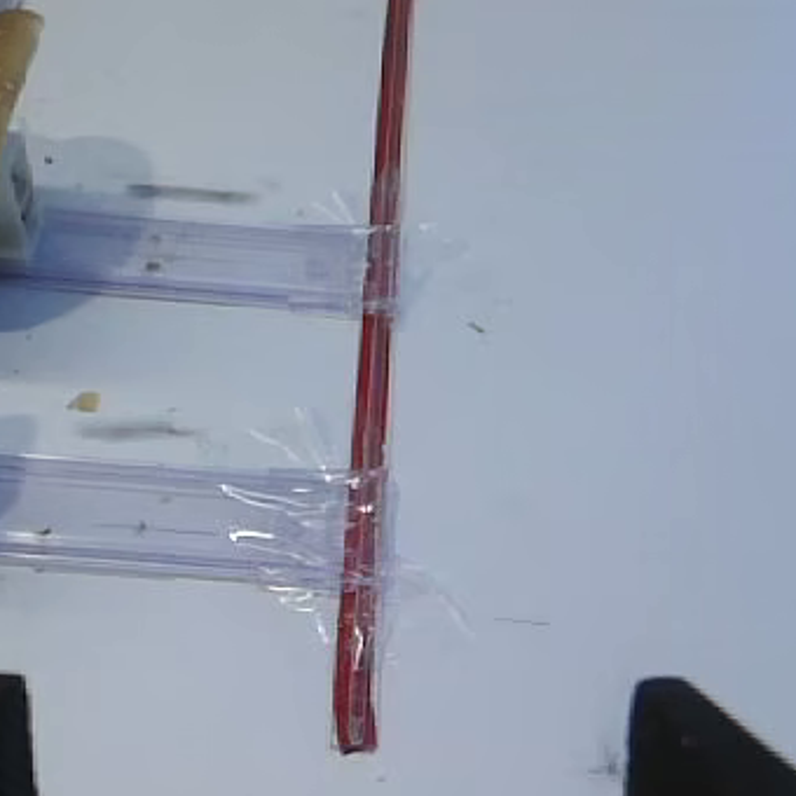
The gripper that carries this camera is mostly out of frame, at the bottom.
How big is the gap between the gripper tips and the red strip?
(A) 10.0 centimetres
(B) 15.7 centimetres
(C) 6.4 centimetres
(D) 24.6 centimetres
D
